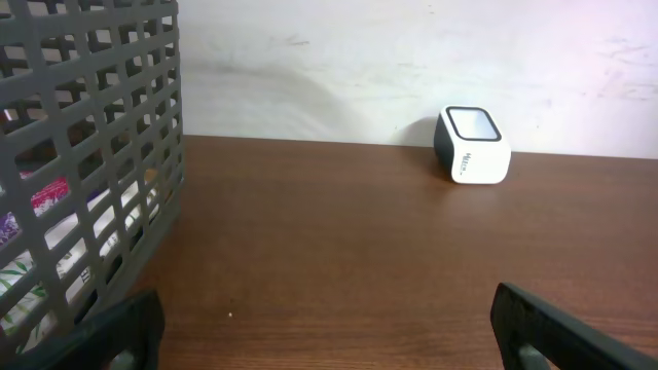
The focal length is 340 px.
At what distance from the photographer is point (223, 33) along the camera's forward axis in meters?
0.54

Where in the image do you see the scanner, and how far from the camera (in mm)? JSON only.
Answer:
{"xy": [472, 146], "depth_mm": 493}

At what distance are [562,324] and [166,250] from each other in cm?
36.1

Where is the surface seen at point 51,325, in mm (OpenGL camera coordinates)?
(-164, -82, -195)

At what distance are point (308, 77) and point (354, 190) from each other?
22.5 cm

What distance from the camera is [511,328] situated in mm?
85

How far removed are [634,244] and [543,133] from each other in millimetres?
277

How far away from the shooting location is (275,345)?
266mm

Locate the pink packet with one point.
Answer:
[46, 195]

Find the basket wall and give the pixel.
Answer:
(93,154)

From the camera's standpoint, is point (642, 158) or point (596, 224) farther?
point (642, 158)

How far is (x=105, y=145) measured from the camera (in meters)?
0.22

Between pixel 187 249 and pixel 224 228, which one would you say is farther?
pixel 224 228

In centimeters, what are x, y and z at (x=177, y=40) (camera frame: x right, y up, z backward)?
(-14.5, 13.8, -31.4)

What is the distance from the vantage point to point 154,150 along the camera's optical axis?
0.990 feet

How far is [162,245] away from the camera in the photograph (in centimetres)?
35.7

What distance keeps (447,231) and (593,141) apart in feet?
1.48

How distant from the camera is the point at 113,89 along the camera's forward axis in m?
0.23

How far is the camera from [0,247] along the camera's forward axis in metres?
0.16

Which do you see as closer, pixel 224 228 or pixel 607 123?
pixel 224 228
